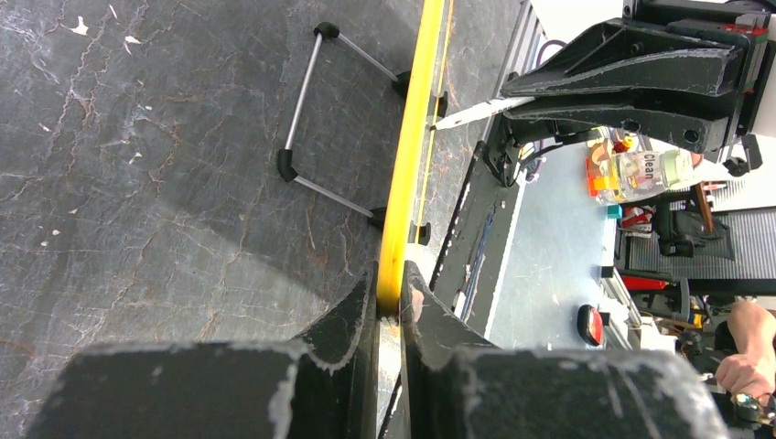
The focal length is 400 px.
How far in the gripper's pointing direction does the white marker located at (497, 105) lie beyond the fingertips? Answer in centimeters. 14.9 cm
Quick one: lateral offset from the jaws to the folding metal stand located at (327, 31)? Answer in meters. 0.057 m left
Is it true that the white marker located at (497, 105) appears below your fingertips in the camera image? No
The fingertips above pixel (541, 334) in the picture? Yes
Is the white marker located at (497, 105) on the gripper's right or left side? Right
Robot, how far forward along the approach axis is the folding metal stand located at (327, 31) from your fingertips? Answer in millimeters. 277 mm
